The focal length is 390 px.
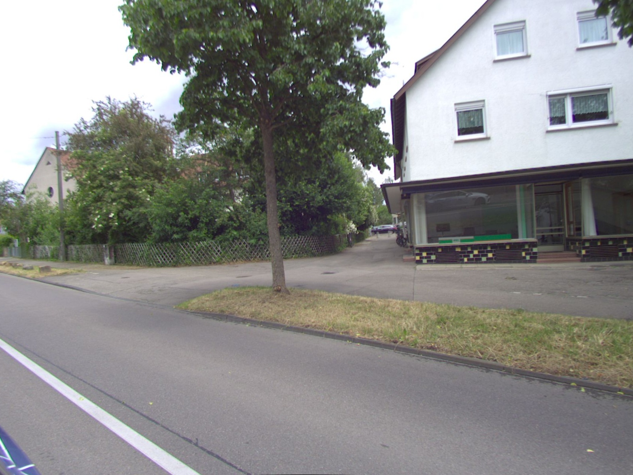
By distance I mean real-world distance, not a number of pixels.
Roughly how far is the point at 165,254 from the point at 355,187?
1109 cm

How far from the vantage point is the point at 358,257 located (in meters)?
21.1

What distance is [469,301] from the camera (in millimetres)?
7853

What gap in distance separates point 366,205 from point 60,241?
82.5ft

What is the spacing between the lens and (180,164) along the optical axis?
22351 millimetres

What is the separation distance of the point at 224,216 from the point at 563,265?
1422 centimetres

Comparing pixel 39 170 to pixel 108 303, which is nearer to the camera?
pixel 108 303

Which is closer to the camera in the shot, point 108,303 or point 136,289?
point 108,303

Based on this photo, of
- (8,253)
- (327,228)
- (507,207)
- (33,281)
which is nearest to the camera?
(33,281)

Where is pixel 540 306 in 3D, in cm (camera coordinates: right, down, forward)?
(395, 118, 706)

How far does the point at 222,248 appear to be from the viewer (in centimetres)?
1957

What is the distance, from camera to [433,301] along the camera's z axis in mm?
8052

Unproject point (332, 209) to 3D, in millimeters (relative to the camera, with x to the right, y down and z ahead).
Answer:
(849, -1499, 21637)

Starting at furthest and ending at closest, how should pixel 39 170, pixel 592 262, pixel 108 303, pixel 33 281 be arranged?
pixel 39 170 → pixel 33 281 → pixel 592 262 → pixel 108 303

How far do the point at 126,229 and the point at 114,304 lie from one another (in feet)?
41.2

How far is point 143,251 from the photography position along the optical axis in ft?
66.5

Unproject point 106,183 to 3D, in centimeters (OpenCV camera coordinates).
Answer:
(-1126, -281, 2089)

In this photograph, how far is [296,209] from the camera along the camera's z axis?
68.8 ft

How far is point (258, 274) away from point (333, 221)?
11.2 m

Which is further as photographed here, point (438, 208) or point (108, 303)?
point (438, 208)

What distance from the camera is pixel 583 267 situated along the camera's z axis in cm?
1163

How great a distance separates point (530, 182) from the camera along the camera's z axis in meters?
12.9

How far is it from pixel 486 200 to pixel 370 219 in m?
19.0
